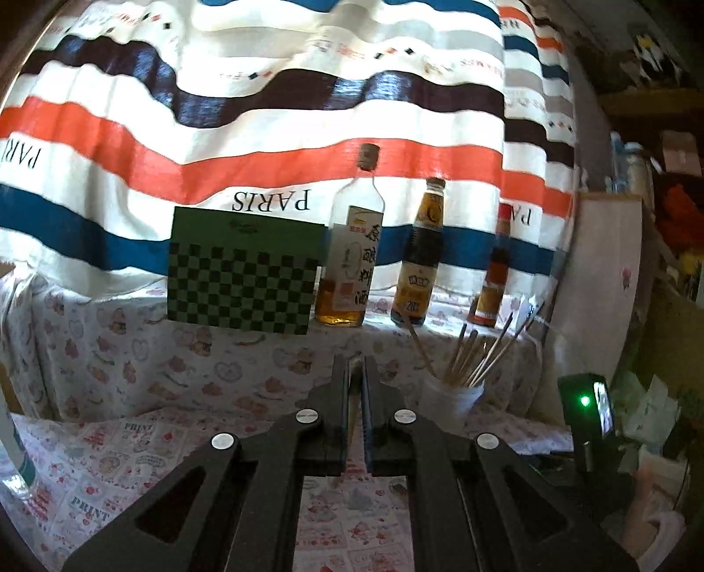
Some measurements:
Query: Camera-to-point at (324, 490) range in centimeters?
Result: around 23.8 cm
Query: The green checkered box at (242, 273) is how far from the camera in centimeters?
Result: around 27.7 cm
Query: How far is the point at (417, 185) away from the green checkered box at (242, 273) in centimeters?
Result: around 30.1 cm
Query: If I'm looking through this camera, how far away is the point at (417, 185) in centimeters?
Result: around 40.4 cm
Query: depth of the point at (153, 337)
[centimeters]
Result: around 27.6 cm
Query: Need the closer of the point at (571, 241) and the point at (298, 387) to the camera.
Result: the point at (298, 387)
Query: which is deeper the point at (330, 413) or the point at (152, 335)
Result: the point at (152, 335)
